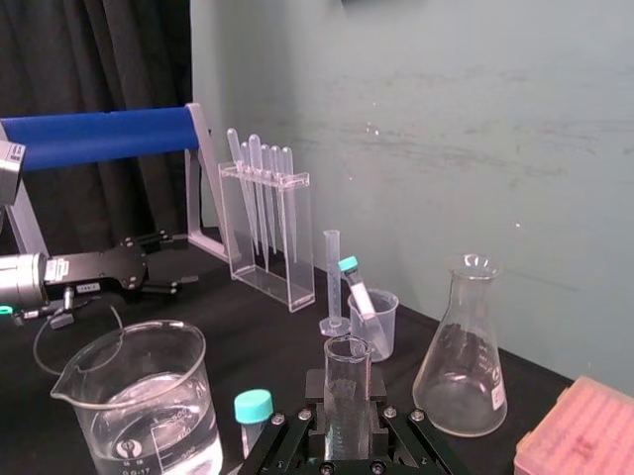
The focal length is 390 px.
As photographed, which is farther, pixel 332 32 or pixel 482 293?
pixel 332 32

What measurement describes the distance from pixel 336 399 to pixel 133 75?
36.49 inches

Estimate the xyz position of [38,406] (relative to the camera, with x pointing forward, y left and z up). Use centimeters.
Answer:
(39.9, 29.2, -16.8)

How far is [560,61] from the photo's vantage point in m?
0.55

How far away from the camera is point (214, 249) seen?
29.64 inches

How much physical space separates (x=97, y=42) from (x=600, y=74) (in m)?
1.02

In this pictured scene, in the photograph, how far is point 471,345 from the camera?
33.0cm

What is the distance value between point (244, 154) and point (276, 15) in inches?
23.88

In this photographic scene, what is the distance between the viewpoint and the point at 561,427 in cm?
28.4

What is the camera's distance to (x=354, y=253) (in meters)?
1.00

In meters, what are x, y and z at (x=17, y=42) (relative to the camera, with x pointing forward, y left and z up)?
(0.957, 0.749, 0.499)

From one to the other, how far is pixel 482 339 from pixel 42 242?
550mm

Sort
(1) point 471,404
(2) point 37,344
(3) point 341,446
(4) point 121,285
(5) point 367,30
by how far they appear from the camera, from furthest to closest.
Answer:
(5) point 367,30, (2) point 37,344, (4) point 121,285, (1) point 471,404, (3) point 341,446

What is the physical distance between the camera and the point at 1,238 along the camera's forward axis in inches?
40.26

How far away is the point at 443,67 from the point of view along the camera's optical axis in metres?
0.68

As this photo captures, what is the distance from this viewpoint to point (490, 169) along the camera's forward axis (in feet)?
2.20

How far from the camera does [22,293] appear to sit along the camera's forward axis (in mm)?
376

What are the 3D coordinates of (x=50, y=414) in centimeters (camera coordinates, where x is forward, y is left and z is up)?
(38.8, 27.2, -17.2)

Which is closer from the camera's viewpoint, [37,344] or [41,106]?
[37,344]

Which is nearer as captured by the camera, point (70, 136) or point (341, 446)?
point (341, 446)

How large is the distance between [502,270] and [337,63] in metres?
0.56

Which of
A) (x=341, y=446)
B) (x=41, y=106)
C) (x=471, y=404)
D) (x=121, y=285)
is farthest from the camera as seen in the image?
(x=41, y=106)

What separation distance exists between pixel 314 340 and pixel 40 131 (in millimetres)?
456
